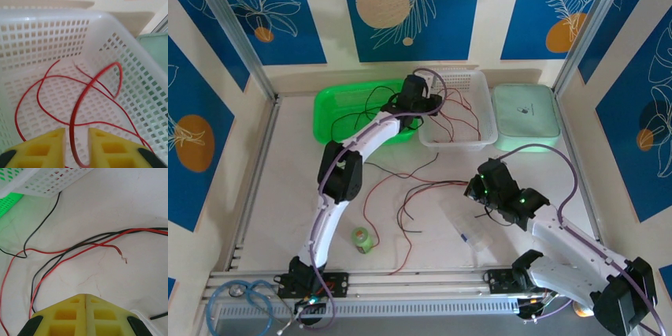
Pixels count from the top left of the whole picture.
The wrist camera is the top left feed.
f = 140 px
Query: i need the depth for the point at <49, 95>
Measure in cm. Tell me briefly.
Result: Roughly 24.2 centimetres.
Query: i need the depth for the point at <167, 108>
Measure in cm. Tell me briefly.
Result: Roughly 22.4 centimetres.
Query: i need the depth for the point at <53, 137>
Measure in cm. Tell me briefly.
Result: Roughly 7.6 centimetres.
Query: i need the depth for the point at <93, 61>
Measure in cm. Tell me briefly.
Result: Roughly 30.6 centimetres.
